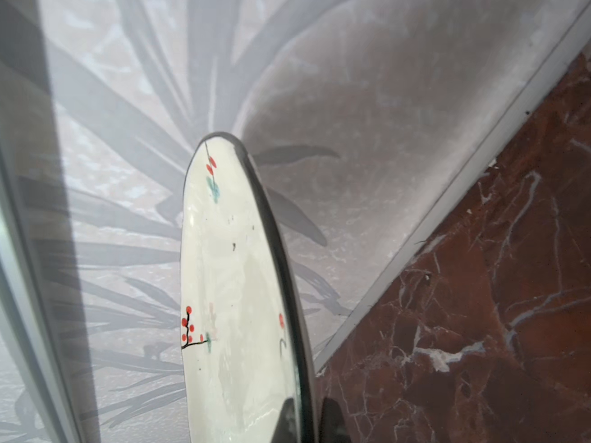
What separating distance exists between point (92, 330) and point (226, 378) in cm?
29.7

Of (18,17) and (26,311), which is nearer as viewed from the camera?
(18,17)

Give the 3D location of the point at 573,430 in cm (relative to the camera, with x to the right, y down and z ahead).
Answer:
(19.3, 13.6, 19.6)

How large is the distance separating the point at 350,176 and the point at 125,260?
9.64 inches

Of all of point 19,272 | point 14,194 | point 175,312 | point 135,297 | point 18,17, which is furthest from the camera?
point 175,312

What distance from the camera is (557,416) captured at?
20.5 centimetres

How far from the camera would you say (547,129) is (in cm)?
23.6

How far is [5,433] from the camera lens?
501mm

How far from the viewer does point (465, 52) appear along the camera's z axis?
25.0 centimetres

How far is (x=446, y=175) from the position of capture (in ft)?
1.09

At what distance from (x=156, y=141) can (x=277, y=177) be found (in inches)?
4.11

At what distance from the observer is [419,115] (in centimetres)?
27.9

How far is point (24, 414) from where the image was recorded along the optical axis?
1.560 ft

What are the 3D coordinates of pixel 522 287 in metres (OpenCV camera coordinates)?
(0.185, 0.051, 0.238)

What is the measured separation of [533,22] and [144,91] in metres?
0.30

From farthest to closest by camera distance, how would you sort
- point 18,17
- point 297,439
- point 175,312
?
point 175,312
point 18,17
point 297,439

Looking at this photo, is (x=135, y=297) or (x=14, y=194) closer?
(x=14, y=194)

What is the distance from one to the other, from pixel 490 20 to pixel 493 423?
0.31 meters

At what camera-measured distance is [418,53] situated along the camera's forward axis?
0.801 feet

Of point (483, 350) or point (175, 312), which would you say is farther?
point (175, 312)

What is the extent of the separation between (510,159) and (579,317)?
12.8 cm

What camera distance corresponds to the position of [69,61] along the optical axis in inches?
7.96

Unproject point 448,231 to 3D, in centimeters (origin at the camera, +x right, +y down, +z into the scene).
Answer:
(16.0, 1.0, 31.0)
